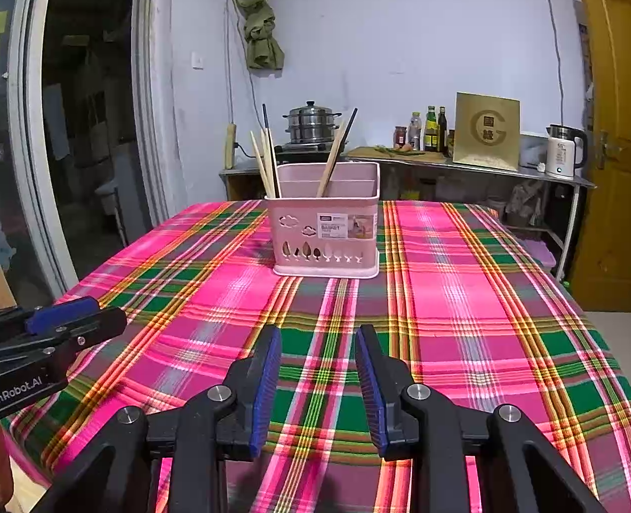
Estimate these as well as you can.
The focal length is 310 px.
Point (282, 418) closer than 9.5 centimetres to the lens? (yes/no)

no

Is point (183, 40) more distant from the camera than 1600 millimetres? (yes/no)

no

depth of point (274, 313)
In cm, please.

about 34 centimetres

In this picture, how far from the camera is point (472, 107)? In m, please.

about 1.03 metres

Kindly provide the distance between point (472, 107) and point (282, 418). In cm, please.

about 129 centimetres

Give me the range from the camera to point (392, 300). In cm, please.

about 35 centimetres

